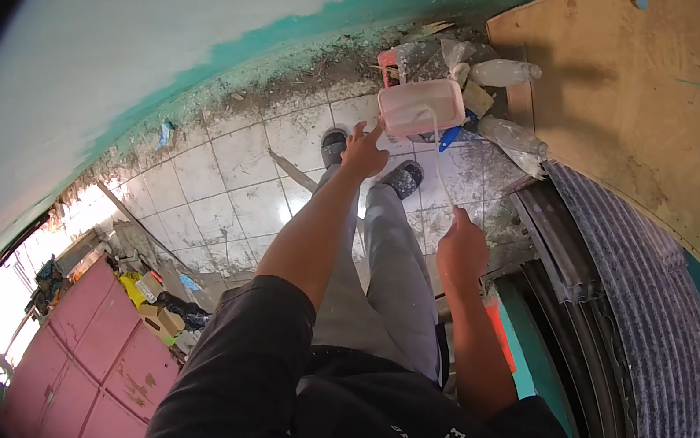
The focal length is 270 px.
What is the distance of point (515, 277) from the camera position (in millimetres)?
1254

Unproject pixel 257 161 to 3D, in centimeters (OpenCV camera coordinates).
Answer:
(-42.4, -26.3, 117.2)

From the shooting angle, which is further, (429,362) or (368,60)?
(368,60)

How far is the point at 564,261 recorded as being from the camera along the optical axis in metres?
0.754

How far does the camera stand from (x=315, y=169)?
116.9 centimetres

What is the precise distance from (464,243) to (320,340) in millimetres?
308

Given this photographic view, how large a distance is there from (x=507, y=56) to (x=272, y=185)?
114.6 cm

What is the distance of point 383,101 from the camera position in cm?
56.4

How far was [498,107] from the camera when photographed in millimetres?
564

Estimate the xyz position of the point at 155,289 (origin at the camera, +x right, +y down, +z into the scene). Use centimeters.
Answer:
(-141.1, 48.1, 152.5)

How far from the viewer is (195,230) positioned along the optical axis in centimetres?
137.8

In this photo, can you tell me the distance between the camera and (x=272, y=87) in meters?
1.016

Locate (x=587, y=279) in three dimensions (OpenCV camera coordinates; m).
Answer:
(0.858, 0.214, 0.684)

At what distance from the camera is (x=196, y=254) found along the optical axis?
145.8cm

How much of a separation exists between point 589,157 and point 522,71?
0.379 metres

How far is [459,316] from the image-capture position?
357 mm

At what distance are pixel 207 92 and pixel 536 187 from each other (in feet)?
5.307

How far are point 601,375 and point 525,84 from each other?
3.477 ft

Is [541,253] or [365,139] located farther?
[541,253]

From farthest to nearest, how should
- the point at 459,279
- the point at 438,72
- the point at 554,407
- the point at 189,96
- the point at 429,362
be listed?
the point at 189,96 > the point at 554,407 > the point at 438,72 > the point at 429,362 > the point at 459,279

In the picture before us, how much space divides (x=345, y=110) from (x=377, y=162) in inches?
24.79

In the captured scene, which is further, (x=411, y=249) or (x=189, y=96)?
(x=189, y=96)

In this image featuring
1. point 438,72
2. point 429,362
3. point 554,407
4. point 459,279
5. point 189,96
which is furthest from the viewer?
point 189,96
